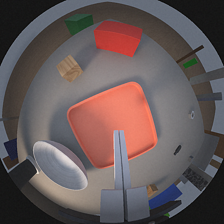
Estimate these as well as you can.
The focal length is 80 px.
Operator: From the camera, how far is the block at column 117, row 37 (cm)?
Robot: 8.9
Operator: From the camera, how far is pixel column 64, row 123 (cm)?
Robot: 14.0
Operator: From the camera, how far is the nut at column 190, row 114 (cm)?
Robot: 14.3
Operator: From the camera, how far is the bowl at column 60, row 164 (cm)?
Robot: 13.9
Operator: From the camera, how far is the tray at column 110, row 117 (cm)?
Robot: 14.0
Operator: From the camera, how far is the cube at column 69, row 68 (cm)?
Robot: 10.1
